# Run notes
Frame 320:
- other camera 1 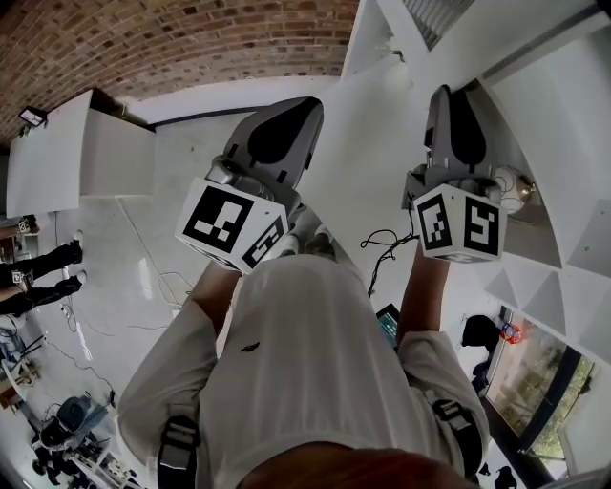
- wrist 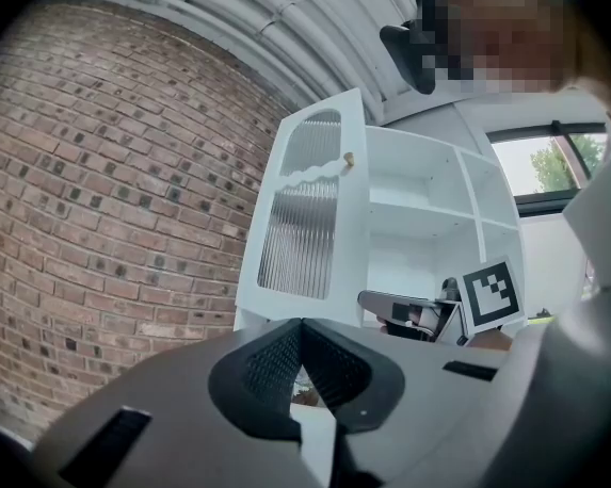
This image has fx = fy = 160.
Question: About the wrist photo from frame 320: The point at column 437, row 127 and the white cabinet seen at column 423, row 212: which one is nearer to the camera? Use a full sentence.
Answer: Checking the point at column 437, row 127 against the white cabinet seen at column 423, row 212, the one with less depth is the white cabinet seen at column 423, row 212.

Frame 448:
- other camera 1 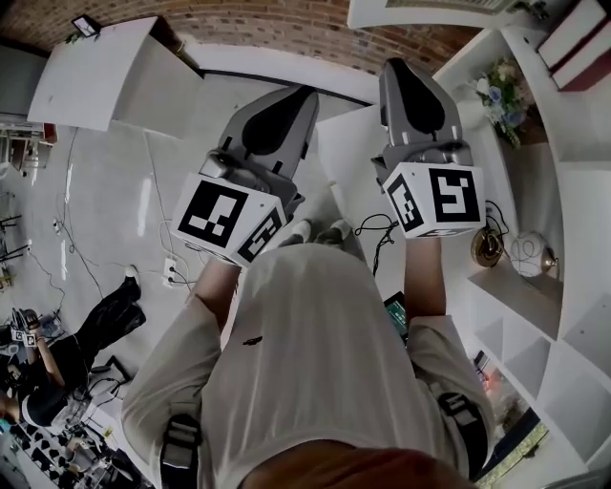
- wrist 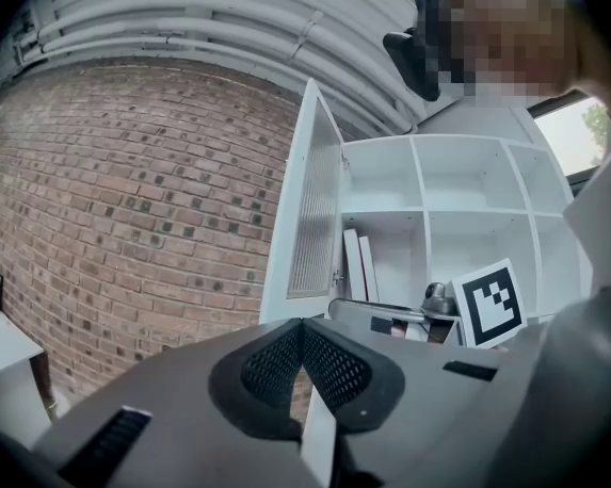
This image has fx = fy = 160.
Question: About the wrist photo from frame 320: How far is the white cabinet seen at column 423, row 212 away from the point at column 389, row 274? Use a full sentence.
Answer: The distance of the white cabinet seen at column 423, row 212 from the point at column 389, row 274 is about 277 mm.

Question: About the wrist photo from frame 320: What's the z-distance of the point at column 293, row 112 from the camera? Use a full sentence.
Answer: By my estimate, the point at column 293, row 112 is 929 mm from the camera.

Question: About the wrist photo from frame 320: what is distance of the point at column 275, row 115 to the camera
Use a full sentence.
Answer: By my estimate, the point at column 275, row 115 is 807 mm from the camera.

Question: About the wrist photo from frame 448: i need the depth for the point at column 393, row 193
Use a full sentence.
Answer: The distance between the lens and the point at column 393, row 193 is 694 mm.

